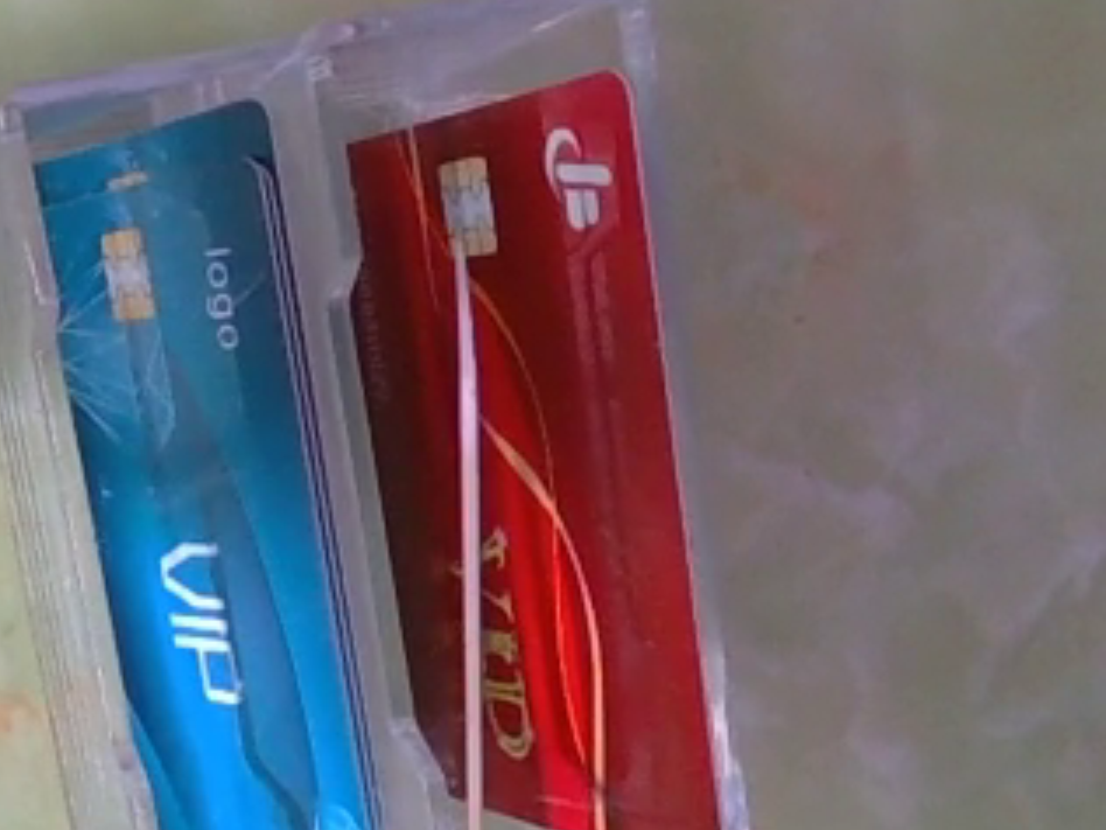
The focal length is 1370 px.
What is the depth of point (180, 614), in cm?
17.1
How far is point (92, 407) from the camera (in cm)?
17.3
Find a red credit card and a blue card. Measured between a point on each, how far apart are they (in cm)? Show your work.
Red credit card: at (593, 688), depth ~ 14.8 cm
Blue card: at (166, 222), depth ~ 15.8 cm
Difference in the image plane ~ 7.1 cm
Depth difference = 15.8 - 14.8 = 1.0 cm
Total distance = sqrt(difference in the image plane**2 + depth difference**2) = sqrt(7.1**2 + 1.0**2) = 7.2 cm
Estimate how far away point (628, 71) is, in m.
0.134
